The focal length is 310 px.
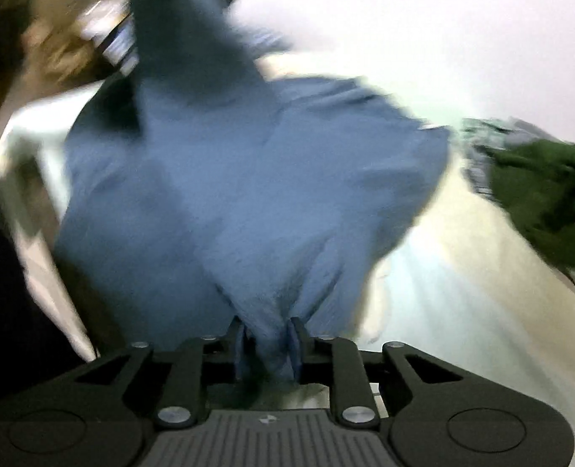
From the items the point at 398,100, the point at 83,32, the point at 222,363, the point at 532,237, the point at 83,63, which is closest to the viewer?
the point at 222,363

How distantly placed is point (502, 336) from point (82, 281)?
35.1 cm

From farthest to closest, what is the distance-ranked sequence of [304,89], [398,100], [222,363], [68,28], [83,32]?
[68,28]
[83,32]
[398,100]
[304,89]
[222,363]

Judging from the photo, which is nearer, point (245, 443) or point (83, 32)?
point (245, 443)

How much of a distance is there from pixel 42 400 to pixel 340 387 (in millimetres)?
70

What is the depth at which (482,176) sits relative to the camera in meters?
0.39

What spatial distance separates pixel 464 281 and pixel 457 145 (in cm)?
31.3

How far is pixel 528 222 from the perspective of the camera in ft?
1.08

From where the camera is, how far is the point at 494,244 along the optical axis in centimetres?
33.0

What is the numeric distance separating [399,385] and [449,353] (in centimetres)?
18.5

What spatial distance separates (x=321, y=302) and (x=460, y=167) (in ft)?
1.31

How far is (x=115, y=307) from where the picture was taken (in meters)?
0.16

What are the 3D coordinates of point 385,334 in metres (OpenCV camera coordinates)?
(0.073, 0.073, 0.215)

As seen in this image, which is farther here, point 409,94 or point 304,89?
point 409,94

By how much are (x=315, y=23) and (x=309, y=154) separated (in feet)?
2.24

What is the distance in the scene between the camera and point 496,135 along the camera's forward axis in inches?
19.24

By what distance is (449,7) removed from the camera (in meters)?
0.51

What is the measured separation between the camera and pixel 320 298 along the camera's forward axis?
0.17m

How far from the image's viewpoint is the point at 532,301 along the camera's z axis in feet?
0.92

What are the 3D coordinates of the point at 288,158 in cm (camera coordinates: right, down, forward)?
(0.1, -7.3, 30.1)

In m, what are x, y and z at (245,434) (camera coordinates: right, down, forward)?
(-0.007, 0.038, 0.050)

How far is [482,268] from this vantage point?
0.29 metres

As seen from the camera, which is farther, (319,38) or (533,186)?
(319,38)
